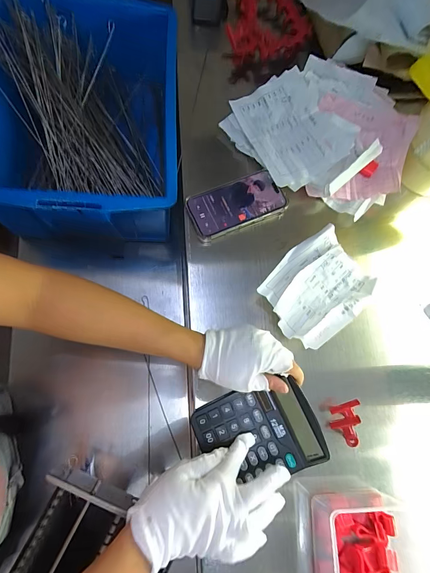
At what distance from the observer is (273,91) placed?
1.669ft

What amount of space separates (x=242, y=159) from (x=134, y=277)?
11.34 inches

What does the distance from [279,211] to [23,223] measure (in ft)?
1.380

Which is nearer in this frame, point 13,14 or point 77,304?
point 77,304

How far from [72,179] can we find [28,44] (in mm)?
199

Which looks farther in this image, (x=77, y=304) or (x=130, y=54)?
(x=130, y=54)

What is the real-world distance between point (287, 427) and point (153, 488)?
17.2cm

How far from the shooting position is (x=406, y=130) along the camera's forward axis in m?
0.525

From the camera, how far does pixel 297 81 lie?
0.523m

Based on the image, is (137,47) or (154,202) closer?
(154,202)

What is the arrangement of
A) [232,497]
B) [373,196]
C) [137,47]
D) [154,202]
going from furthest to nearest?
1. [137,47]
2. [373,196]
3. [154,202]
4. [232,497]

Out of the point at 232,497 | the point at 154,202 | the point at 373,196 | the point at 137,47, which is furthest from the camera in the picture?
the point at 137,47

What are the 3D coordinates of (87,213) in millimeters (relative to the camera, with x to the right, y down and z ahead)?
(-187, -104, 456)

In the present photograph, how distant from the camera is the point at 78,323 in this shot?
0.332 m

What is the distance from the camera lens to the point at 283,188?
1.590ft

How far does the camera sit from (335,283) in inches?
18.20

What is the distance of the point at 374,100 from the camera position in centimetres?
55.5

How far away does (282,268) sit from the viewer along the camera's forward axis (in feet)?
1.465

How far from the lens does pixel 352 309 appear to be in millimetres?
417

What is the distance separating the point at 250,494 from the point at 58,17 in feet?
2.407

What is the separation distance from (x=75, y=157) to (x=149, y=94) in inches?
9.55

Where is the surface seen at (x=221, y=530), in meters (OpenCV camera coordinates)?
(0.007, 0.254, 0.298)

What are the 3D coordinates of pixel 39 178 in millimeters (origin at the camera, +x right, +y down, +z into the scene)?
(-324, -196, 575)
